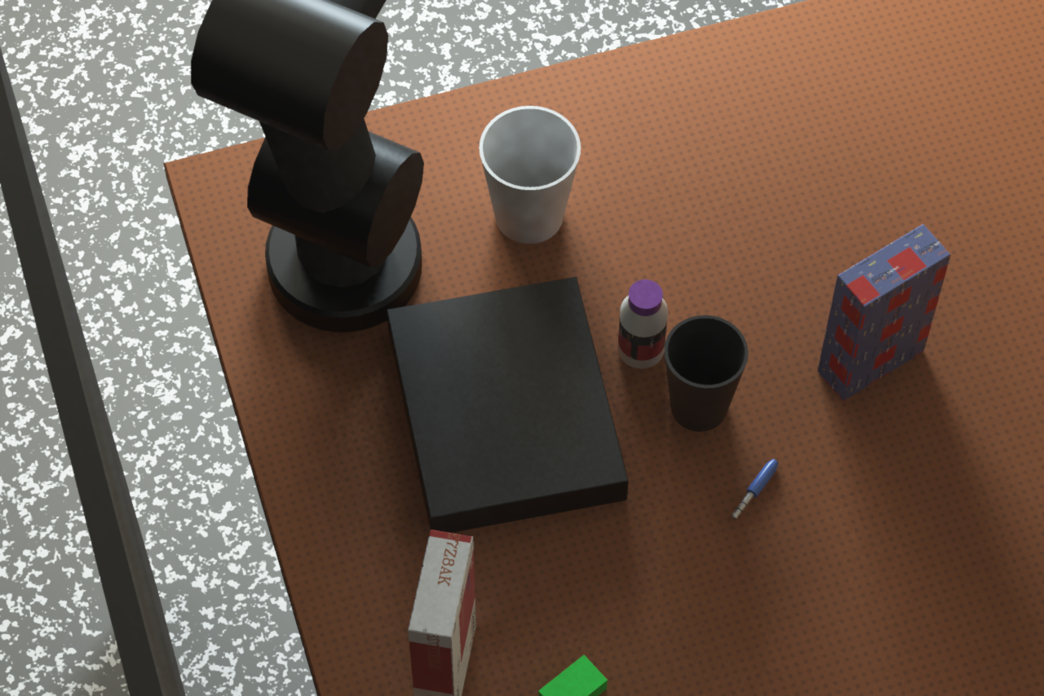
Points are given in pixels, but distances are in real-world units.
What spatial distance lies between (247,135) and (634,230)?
127.2cm

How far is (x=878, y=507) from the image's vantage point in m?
2.278

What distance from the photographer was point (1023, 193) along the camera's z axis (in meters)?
2.441

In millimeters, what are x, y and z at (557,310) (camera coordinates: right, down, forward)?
(32, -34, 2331)

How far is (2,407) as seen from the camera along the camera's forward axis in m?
3.369

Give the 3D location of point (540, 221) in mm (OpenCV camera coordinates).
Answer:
(17, -116, 2370)

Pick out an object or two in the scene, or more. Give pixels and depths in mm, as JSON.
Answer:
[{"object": "bottle", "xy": [643, 325], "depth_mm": 2284}, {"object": "box", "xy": [443, 616], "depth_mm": 2030}]

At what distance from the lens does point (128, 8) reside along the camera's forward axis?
3688 millimetres

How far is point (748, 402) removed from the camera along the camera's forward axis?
2329mm

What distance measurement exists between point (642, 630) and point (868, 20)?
0.691 metres

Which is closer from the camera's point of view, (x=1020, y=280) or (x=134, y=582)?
(x=134, y=582)

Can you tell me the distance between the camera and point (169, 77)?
142.89 inches

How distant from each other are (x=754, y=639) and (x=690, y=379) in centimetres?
25.3

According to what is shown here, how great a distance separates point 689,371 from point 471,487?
9.07 inches

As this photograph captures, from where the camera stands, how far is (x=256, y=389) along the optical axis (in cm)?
233.4

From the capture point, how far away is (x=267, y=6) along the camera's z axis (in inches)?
78.90

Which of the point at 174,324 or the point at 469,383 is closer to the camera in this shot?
the point at 469,383

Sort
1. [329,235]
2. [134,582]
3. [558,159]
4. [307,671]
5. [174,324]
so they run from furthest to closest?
[174,324] → [307,671] → [558,159] → [329,235] → [134,582]
